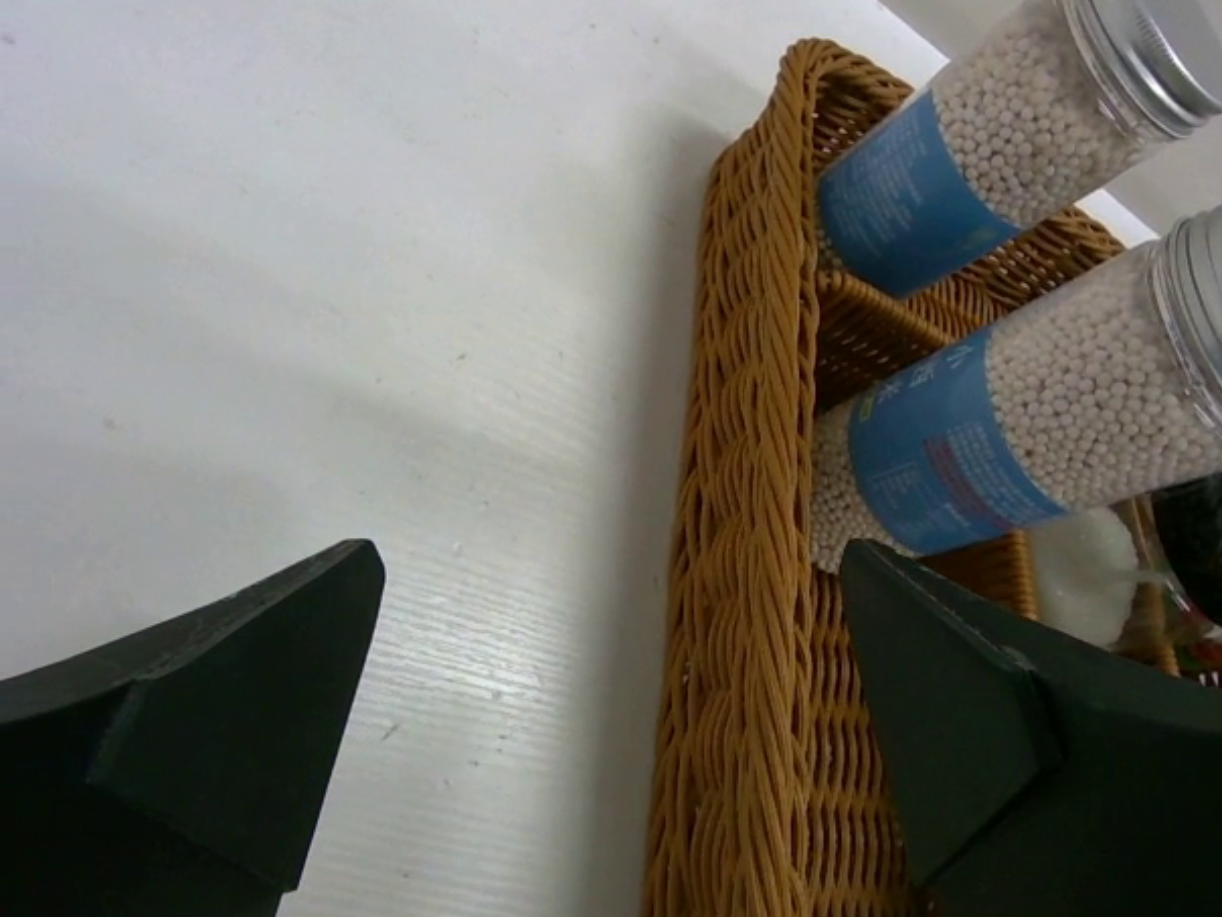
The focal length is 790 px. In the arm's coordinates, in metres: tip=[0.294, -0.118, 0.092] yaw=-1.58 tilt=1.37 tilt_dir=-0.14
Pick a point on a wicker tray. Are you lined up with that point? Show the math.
Wicker tray: pixel (775, 843)
Where the gripper would land, going straight down: (453, 645)
Offset right in the image: about 0.054 m
Offset up in the image: about -0.049 m
Image right, in the arm's axes = (cos(yaw), sin(yaw)) = (cos(-1.58), sin(-1.58)) = (-0.009, -1.000)
Image up, in the arm's axes = (-sin(yaw), cos(yaw)) = (1.000, -0.009)
Move = offset right * image right + offset up * image up = 0.054 * (-0.009, -1.000) + (-0.049) * (1.000, -0.009) = (-0.049, -0.054) m
Target = tip + move = (0.294, -0.118) + (-0.049, -0.054) = (0.245, -0.172) m
Length of the move = sqrt((-0.049)^2 + (-0.054)^2) = 0.073 m
Lined up (within 0.02 m)? 0.073 >= 0.02, so no
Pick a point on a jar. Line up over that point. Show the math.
Jar: pixel (1103, 69)
Where the gripper would land, going straight down: (453, 645)
Offset right in the image: about 0.108 m
Offset up in the image: about 0.134 m
Image right, in the arm's axes = (cos(yaw), sin(yaw)) = (cos(-1.58), sin(-1.58)) = (-0.009, -1.000)
Image up, in the arm's axes = (-sin(yaw), cos(yaw)) = (1.000, -0.009)
Move = offset right * image right + offset up * image up = 0.108 * (-0.009, -1.000) + 0.134 * (1.000, -0.009) = (0.133, -0.109) m
Target = tip + move = (0.294, -0.118) + (0.133, -0.109) = (0.427, -0.227) m
Length of the move = sqrt(0.133^2 + (-0.109)^2) = 0.172 m
Lined up to begin with (within 0.02 m)? 0.172 >= 0.02, so no
